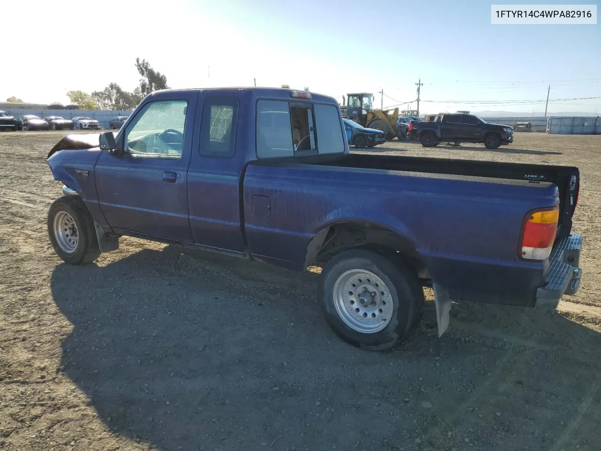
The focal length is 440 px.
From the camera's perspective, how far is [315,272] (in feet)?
17.1

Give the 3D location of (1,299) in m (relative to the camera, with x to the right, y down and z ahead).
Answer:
(-2.96, 0.74, 4.32)

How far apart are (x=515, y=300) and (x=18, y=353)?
146 inches

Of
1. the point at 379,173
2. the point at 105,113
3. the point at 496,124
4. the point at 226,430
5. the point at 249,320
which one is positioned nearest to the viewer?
the point at 226,430

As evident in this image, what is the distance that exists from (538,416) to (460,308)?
4.91ft

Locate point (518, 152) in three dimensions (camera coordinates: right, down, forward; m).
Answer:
(10.40, -3.49, 20.84)

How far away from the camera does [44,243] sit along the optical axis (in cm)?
613

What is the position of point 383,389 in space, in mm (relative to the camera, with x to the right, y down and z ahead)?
(573, 1126, 3002)

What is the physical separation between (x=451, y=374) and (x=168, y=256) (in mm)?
3773

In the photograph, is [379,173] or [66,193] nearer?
[379,173]

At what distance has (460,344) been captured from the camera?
356cm

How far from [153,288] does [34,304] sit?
3.64 feet

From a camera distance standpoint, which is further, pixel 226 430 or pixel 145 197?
pixel 145 197

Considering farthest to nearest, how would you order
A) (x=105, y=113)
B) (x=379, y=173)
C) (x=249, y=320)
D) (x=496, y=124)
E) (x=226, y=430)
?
(x=105, y=113) > (x=496, y=124) > (x=249, y=320) > (x=379, y=173) > (x=226, y=430)

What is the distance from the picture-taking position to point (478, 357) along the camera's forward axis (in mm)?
3375

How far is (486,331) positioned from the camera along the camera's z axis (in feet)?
12.3

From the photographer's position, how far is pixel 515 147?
985 inches

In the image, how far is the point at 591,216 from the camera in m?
7.66

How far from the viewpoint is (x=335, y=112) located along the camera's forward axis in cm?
514

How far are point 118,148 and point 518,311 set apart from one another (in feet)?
14.1

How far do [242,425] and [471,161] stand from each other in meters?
3.26

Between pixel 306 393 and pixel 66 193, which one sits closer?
pixel 306 393

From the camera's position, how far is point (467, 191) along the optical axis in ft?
9.23
